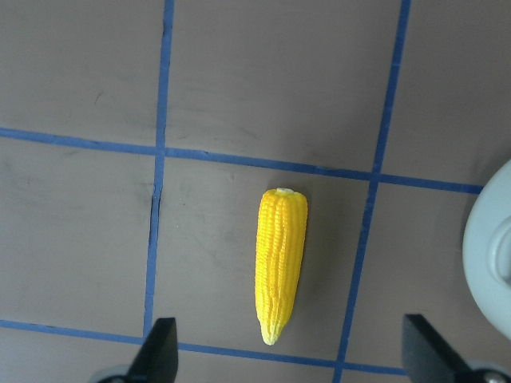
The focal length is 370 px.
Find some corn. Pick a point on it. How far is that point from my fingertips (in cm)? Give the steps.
Where the fingertips would meet: pixel (286, 325), depth: about 16.0 cm
Corn: pixel (283, 209), depth: about 37.4 cm
Forward = object depth - fingertip depth = 37.4 - 16.0 = 21.4 cm
Right of the fingertips: about 1.3 cm
Down from the fingertips: about -4.0 cm
Distance = sqrt(forward^2 + right^2 + down^2) = sqrt(21.4^2 + 1.3^2 + (-4.0)^2) = 21.8 cm
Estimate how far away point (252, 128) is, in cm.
40.4
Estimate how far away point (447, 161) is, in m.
0.407
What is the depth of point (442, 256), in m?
0.428
